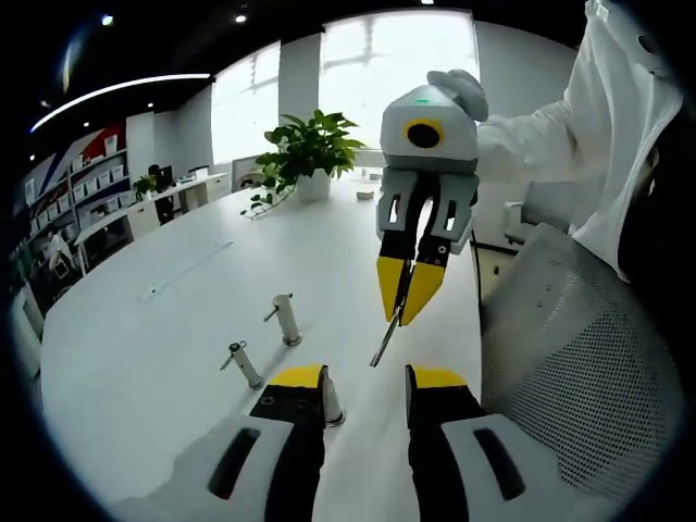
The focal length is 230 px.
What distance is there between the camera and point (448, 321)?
0.980 ft

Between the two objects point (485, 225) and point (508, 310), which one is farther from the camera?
point (485, 225)

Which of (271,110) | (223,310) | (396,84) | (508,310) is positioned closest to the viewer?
(508,310)

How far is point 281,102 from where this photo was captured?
7.485 ft

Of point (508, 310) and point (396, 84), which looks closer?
point (508, 310)

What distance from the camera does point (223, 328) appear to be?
0.275 m

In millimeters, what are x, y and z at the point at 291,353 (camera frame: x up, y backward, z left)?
(-106, -250, 85)

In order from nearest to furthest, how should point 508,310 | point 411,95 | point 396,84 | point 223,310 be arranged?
point 411,95
point 508,310
point 223,310
point 396,84

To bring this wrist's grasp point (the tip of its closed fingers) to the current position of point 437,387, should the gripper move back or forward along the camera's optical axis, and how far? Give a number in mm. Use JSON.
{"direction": "back", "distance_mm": 35}

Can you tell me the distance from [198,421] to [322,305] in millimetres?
237

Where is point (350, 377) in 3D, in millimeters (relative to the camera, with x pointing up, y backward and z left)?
(-121, -226, 13)

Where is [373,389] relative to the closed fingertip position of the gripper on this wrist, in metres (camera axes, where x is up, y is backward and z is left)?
(-0.070, -0.096, -0.007)

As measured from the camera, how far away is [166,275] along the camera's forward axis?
0.388 metres

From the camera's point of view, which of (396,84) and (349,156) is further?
(396,84)

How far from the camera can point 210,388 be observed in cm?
19.1

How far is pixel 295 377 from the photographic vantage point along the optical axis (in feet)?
0.286

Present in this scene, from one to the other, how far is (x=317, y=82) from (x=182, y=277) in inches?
107.61

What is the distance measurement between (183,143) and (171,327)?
213.20 inches

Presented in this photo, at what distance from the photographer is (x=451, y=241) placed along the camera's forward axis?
15.6 cm

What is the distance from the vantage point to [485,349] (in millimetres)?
270

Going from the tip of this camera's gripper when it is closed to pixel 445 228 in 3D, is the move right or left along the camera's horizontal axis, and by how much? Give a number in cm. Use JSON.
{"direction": "right", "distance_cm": 5.9}

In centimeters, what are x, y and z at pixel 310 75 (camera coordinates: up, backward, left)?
(226.8, -200.4, 63.0)

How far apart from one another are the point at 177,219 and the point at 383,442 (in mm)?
1140

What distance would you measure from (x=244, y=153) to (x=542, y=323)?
3.901 meters

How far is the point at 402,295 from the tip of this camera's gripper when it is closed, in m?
0.067

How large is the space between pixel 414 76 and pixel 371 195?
1.953 meters

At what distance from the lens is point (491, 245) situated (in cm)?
220.6
